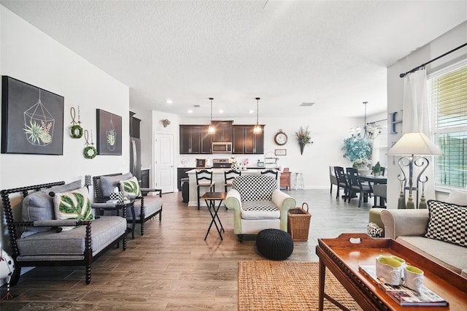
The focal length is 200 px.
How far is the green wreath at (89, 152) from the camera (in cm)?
328.5
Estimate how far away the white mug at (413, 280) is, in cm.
114.2
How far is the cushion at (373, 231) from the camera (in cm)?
248.8
